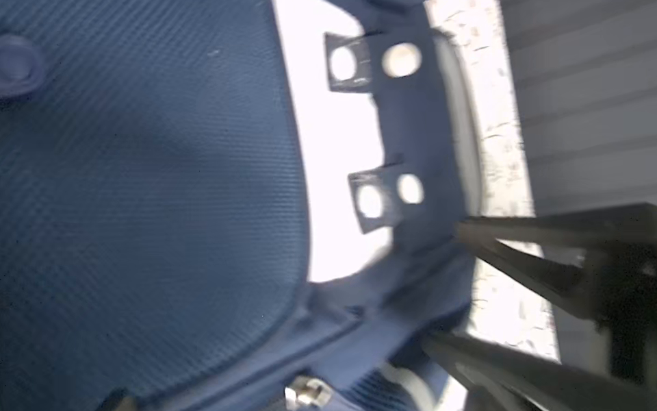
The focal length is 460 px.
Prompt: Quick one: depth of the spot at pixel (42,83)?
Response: It's roughly 101 millimetres from the lens.

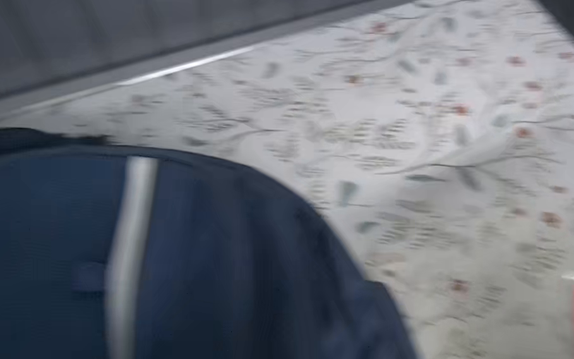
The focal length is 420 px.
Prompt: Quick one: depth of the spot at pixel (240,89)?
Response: It's roughly 482 millimetres from the lens.

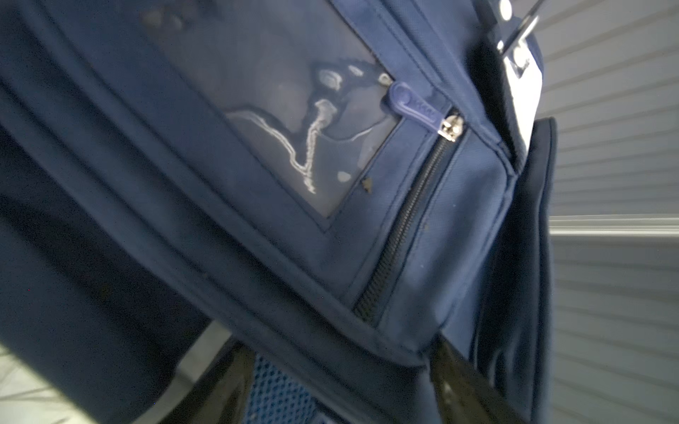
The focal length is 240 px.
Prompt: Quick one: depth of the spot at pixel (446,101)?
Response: It's roughly 120 millimetres from the lens.

